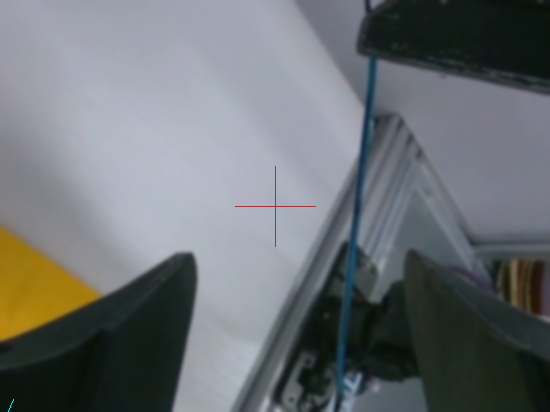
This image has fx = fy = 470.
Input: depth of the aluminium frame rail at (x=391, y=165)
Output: 63.1 centimeters.
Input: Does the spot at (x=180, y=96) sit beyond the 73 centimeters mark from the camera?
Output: No.
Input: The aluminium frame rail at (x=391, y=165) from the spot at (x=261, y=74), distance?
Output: 24.2 centimeters.
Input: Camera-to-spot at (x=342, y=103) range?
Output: 57.2 centimeters.
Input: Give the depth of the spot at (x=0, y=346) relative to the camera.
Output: 7.8 centimeters.
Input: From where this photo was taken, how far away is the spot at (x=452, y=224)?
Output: 74.1 centimeters.
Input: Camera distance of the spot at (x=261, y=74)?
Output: 48.1 centimeters.
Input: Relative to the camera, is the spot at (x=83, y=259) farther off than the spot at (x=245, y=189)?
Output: No.
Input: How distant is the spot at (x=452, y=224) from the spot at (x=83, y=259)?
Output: 58.2 centimeters.
